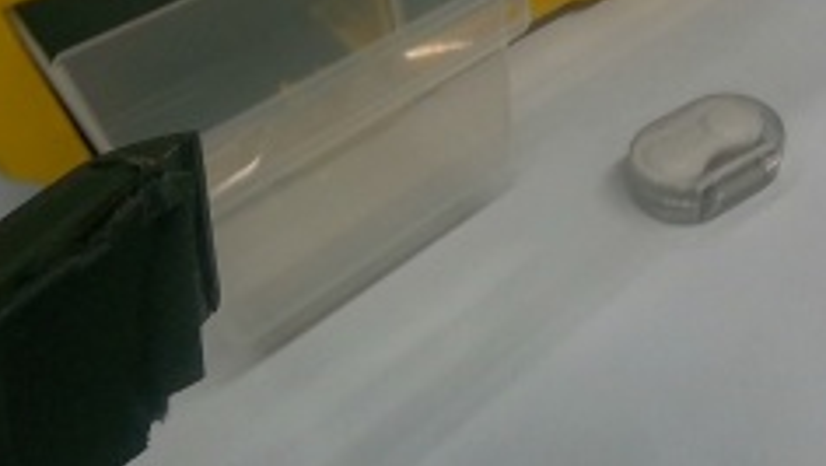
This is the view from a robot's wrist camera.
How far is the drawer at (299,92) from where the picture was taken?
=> It's about 18.8 centimeters away.
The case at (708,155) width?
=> The case at (708,155): about 4.3 centimeters.
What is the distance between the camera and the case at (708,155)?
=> Around 28.0 centimeters.
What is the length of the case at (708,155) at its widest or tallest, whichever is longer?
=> 6.6 centimeters end to end.
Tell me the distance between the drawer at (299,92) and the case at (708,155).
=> 15.6 centimeters
